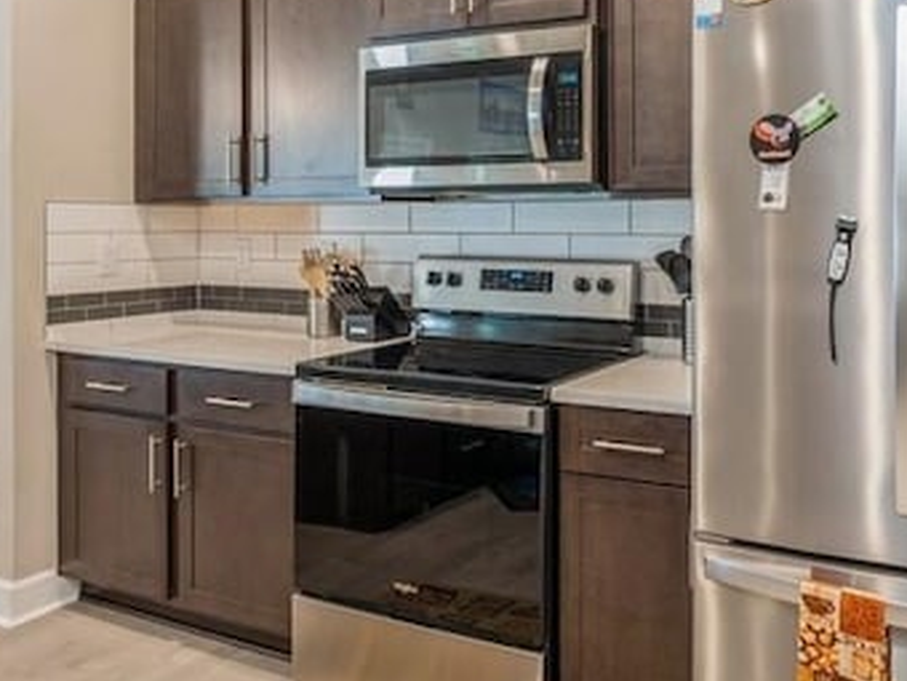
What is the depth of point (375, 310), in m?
3.117
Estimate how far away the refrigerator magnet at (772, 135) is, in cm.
174.2
